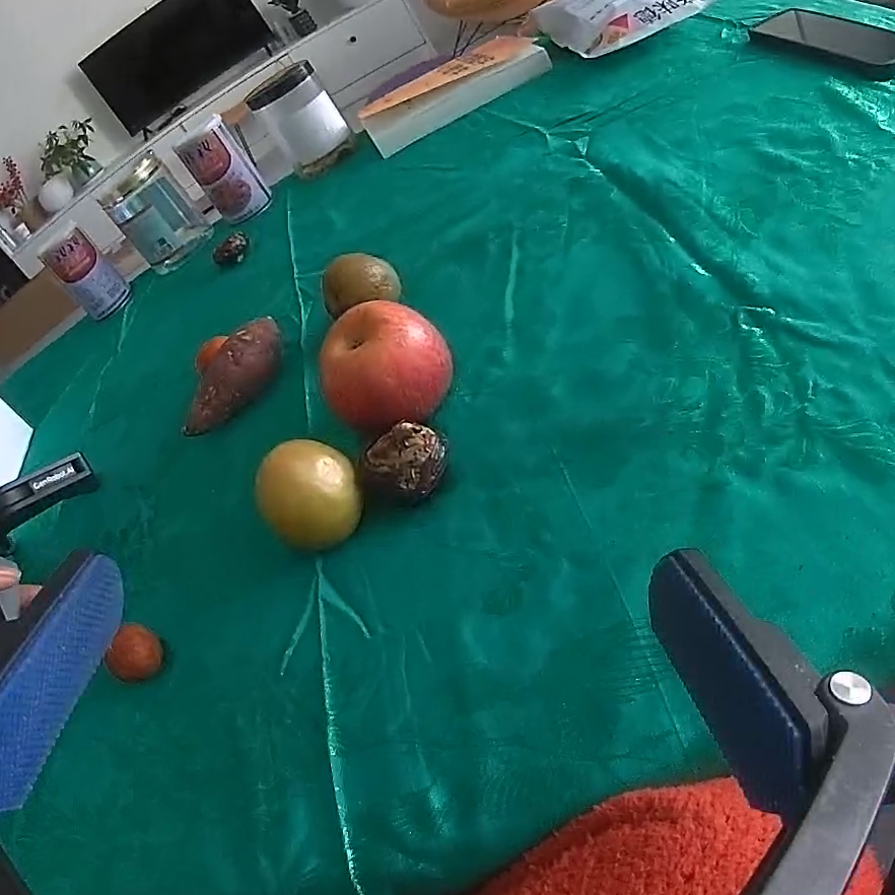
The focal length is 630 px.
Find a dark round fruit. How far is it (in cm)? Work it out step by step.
Pixel: (403, 465)
Edges: (363, 451), (445, 473)
Apparent size = sqrt((445 - 363)^2 + (473 - 451)^2) = 85 px
Real size: about 3.9 cm
Depth = focal length * real size / apparent size = 630 * 3.9 / 85 = 28.9 cm
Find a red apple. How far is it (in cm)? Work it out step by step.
Pixel: (386, 364)
Edges: (336, 321), (429, 414)
Apparent size = sqrt((429 - 336)^2 + (414 - 321)^2) = 132 px
Real size: about 6.7 cm
Depth = focal length * real size / apparent size = 630 * 6.7 / 132 = 32.0 cm
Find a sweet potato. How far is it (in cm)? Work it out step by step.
Pixel: (246, 364)
Edges: (189, 434), (277, 325)
Apparent size = sqrt((277 - 189)^2 + (434 - 325)^2) = 140 px
Real size: about 9.4 cm
Depth = focal length * real size / apparent size = 630 * 9.4 / 140 = 42.3 cm
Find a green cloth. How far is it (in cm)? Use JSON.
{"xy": [780, 314], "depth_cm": 24.7}
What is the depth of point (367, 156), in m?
0.647
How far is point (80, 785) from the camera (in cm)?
24.9
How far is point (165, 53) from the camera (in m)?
2.630
